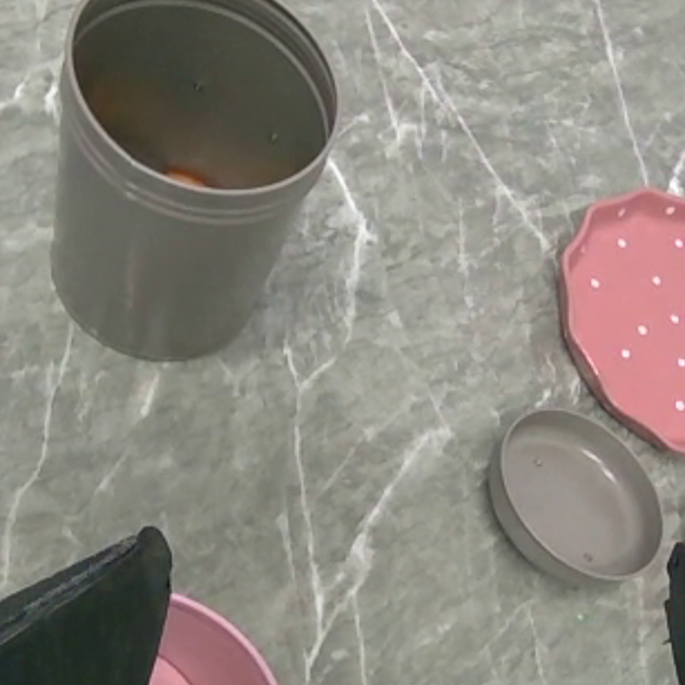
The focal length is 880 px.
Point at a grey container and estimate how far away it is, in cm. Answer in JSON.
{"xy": [193, 76], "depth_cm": 39.6}
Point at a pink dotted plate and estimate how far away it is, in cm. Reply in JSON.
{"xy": [679, 326], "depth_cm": 60.0}
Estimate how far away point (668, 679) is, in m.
0.522
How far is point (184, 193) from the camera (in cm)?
31.6
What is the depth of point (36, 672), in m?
0.103
